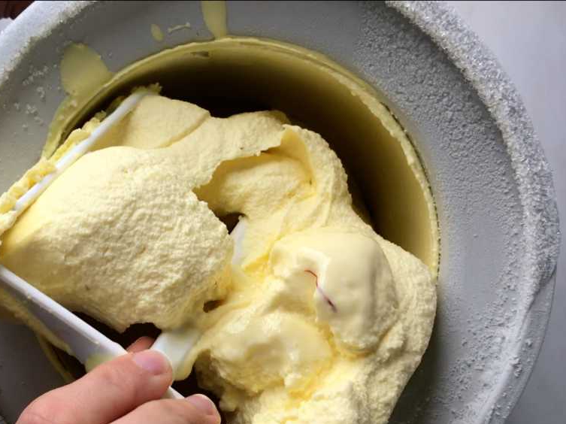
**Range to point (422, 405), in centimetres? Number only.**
39.1

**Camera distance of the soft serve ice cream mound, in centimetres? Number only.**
38.7

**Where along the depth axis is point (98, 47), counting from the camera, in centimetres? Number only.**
38.3

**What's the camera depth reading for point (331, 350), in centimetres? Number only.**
37.6

